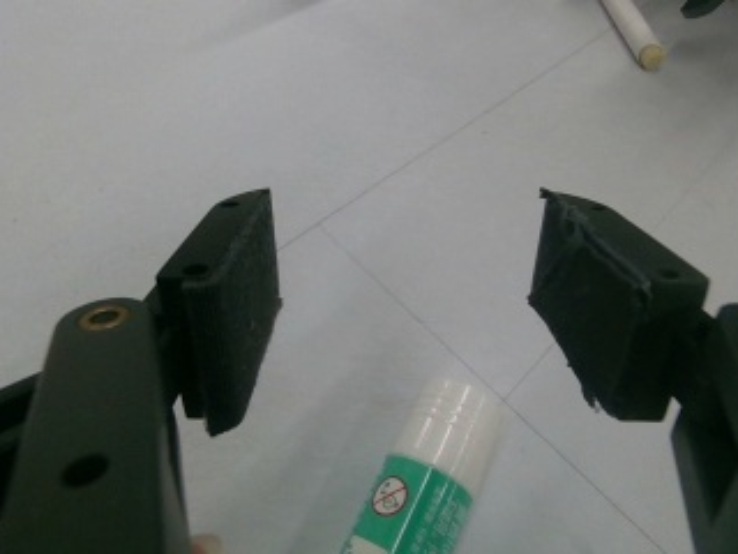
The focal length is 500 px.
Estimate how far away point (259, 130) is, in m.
0.213
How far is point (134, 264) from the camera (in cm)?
17.3
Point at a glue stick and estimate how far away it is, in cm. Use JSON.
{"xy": [411, 518], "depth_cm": 11.8}
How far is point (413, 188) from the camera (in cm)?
20.7
